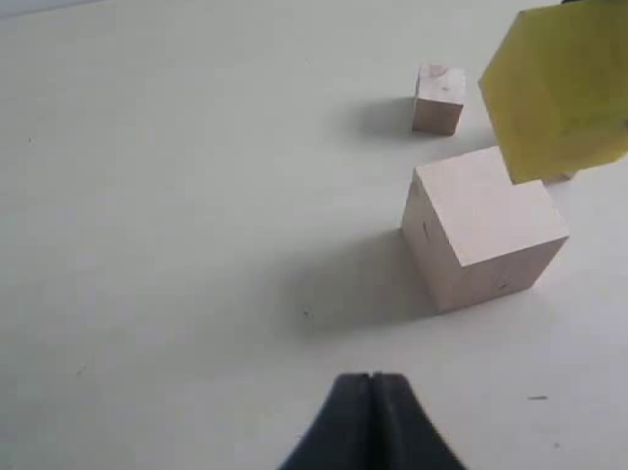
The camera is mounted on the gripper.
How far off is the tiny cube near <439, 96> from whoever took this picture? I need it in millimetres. about 492 millimetres
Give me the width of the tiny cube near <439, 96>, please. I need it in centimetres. about 3.9 centimetres
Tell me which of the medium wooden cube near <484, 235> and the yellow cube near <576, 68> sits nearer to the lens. the yellow cube
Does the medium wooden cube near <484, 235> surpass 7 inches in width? no
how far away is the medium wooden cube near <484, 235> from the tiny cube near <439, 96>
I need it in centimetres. about 15.9 centimetres
